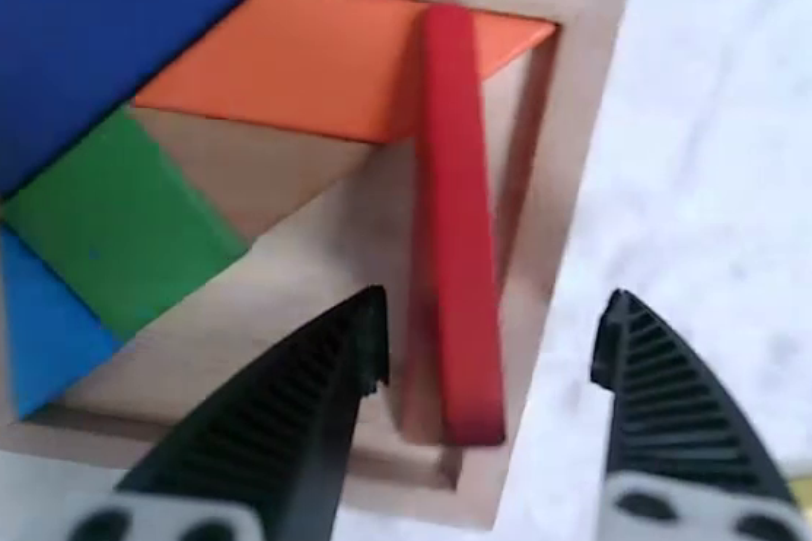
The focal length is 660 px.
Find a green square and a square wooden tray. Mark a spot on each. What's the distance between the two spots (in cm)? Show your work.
Green square: at (112, 216), depth ≈ 12.5 cm
Square wooden tray: at (543, 99), depth ≈ 11.6 cm
Difference in the image plane ≈ 8.3 cm
Depth difference = 12.5 - 11.6 = 0.9 cm
Distance = √(difference in the image plane² + depth difference²) = √(8.3² + 0.9²) = 8.3 cm
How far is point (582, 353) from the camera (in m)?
0.142
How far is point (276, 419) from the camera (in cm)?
9.3
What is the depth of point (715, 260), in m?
0.132
